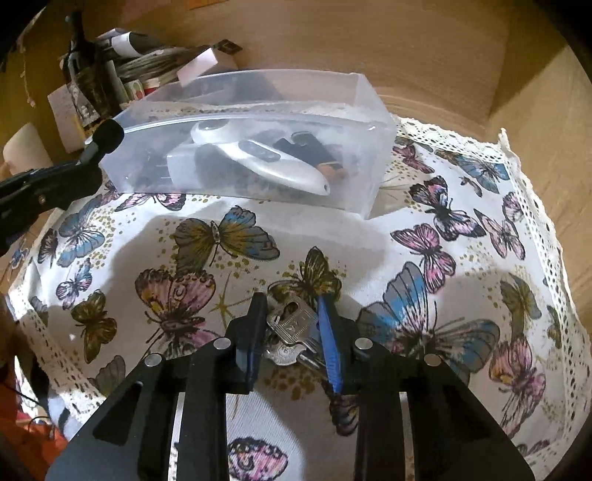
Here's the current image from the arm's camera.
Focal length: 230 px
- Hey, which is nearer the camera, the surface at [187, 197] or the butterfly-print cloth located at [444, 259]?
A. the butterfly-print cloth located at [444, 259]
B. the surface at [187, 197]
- A
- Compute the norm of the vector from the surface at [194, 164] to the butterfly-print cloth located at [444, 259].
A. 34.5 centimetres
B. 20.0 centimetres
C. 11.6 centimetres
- B
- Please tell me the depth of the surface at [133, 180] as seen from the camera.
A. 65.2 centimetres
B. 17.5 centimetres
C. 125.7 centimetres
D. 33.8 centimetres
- B
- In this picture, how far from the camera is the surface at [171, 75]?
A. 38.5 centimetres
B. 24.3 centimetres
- B
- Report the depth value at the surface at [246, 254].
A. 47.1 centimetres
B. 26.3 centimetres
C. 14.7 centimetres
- C
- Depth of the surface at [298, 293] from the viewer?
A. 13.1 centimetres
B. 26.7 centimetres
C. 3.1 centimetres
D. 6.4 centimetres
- A
